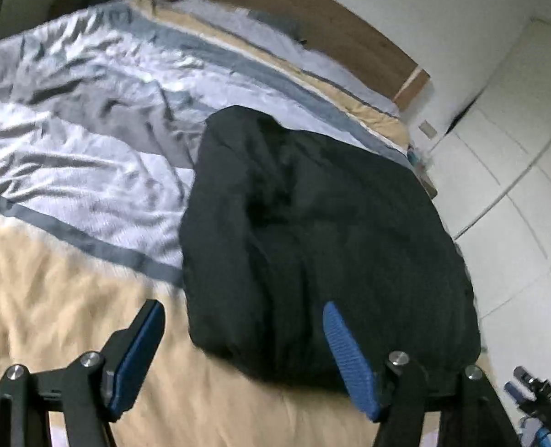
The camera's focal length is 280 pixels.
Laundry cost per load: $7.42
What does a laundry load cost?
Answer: $7.42 per load
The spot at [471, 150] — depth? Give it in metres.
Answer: 1.626 m
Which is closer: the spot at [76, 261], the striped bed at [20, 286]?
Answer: The striped bed at [20, 286]
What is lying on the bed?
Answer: A piece of black fabric is lying on the bed.
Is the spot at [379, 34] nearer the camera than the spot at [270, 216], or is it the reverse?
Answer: The spot at [270, 216]
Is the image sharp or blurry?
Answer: Blurry
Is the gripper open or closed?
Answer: The gripper is open.
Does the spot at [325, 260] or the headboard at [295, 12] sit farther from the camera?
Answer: The headboard at [295, 12]
